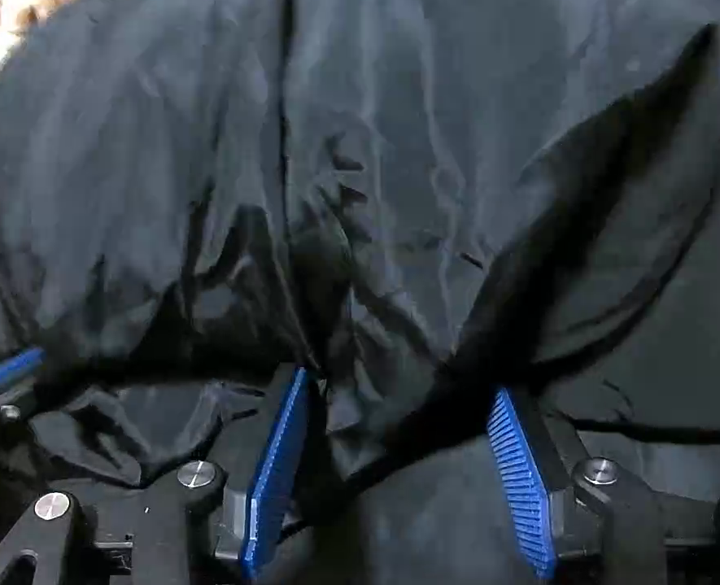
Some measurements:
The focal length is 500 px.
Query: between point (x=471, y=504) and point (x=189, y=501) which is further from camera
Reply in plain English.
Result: The farther one is point (x=471, y=504).
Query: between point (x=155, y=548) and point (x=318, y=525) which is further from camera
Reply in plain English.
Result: The farther one is point (x=318, y=525).
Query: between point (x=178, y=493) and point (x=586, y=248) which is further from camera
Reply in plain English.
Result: The farther one is point (x=586, y=248).
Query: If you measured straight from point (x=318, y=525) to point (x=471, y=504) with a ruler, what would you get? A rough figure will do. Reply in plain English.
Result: Just about 4 centimeters.
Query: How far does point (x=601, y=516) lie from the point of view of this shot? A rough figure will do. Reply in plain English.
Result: About 7 centimeters.
